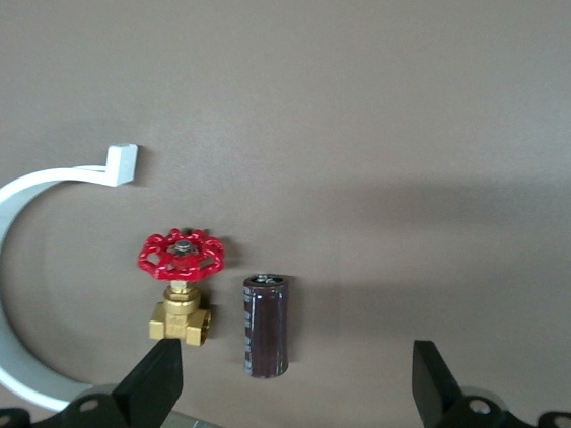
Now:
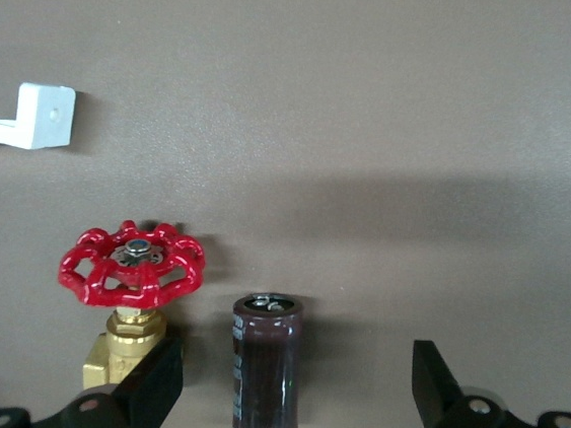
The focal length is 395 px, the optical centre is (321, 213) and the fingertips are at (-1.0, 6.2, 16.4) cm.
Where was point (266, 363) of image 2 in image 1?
[265, 317]
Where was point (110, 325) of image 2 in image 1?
[166, 295]
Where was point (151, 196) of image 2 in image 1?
[187, 212]
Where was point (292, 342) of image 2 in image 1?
[281, 302]
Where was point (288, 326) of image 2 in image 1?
[279, 292]
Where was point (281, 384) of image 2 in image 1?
[275, 330]
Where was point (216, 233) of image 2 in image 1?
[230, 235]
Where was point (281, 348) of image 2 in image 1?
[275, 307]
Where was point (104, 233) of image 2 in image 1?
[161, 237]
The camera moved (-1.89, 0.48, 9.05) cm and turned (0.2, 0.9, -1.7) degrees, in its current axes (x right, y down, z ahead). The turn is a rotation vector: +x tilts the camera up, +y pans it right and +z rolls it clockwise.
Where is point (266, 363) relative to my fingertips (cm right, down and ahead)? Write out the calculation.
Same point in image 1: (265, 317)
Lens distortion: small
Corrected for the turn = (265, 317) rotated by (-0.2, -0.9, 1.7) degrees = (256, 317)
Shift in y = 317 - 363 = -46 px
Pixels from centre = 317 - 213 = 104 px
Depth = (focal length · move down - pixels from centre · move ahead) / shift = (395 · 0.48 - 104 · 9.05) / (-46) = (189.6 - 941.2) / (-46) = -751.6 / (-46) = 16.3 cm
Right of the camera = (x - centre x) · depth / focal length = (266 - 321) · 16.3 / 395 = -2.3 cm
Down from the camera = (y - centre y) · depth / focal length = (363 - 213) · 16.3 / 395 = 6.2 cm
Offset = (right, down, depth) - fingertips = (-2.3, 6.2, 16.3) - (-1.0, 6.2, 16.4) = (-1.3, 0.0, -0.1) cm
Is that point where the fingertips would close? yes
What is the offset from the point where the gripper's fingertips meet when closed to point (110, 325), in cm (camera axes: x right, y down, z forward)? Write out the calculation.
Same point in image 1: (166, 295)
Lens distortion: small
Corrected for the turn = (166, 295) rotated by (-0.2, -0.9, 1.7) degrees = (156, 292)
Shift in x = 156 - 110 = 46 px
Pixels from centre = 156 - 321 = -165 px
Depth = (focal length · move right - pixels from centre · move ahead) / shift = (395 · (-1.89) - (-165) · 9.05) / 46 = (-746.55 - (-1493.25)) / 46 = 746.7 / 46 = 16.2 cm
Right of the camera = (x - centre x) · depth / focal length = (110 - 321) · 16.2 / 395 = -8.7 cm
Down from the camera = (y - centre y) · depth / focal length = (325 - 213) · 16.2 / 395 = 4.6 cm
Offset = (right, down, depth) - fingertips = (-8.7, 4.6, 16.2) - (-1.0, 6.2, 16.4) = (-7.7, -1.6, -0.2) cm
Is that point where the fingertips would close? no
